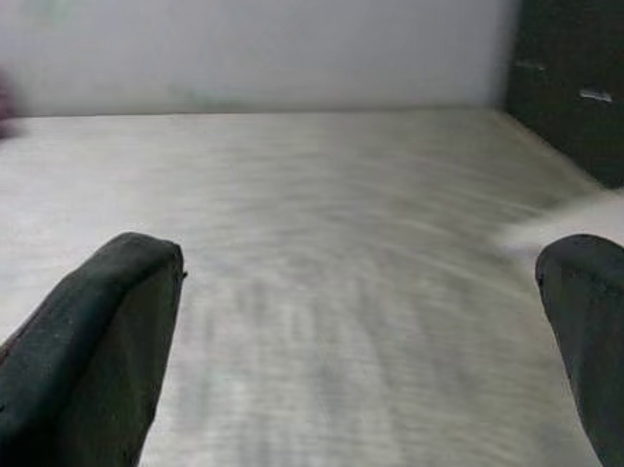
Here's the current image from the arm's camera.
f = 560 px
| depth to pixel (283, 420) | 59 centimeters. |
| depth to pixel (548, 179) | 110 centimeters. |
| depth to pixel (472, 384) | 64 centimeters. |
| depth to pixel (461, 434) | 58 centimeters. |
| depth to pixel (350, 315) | 74 centimeters. |
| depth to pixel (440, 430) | 58 centimeters. |
